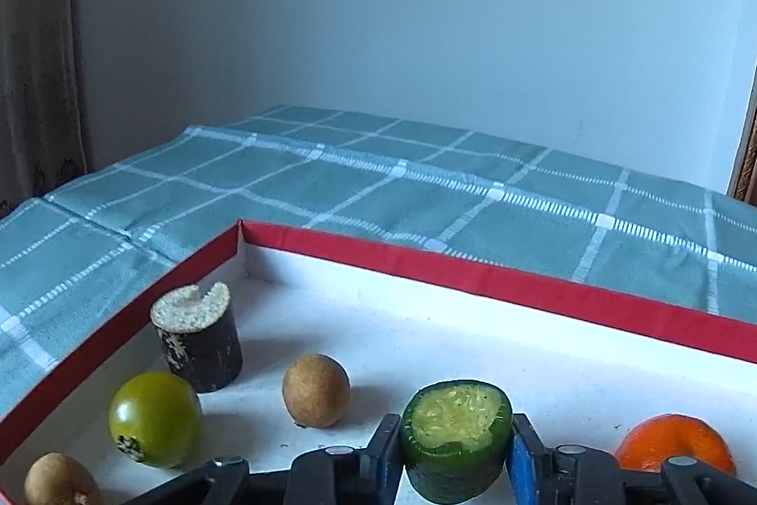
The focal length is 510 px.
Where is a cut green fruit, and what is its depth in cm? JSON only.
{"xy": [457, 423], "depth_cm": 12.7}
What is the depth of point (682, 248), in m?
0.354
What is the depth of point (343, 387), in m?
0.180
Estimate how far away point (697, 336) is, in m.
0.219
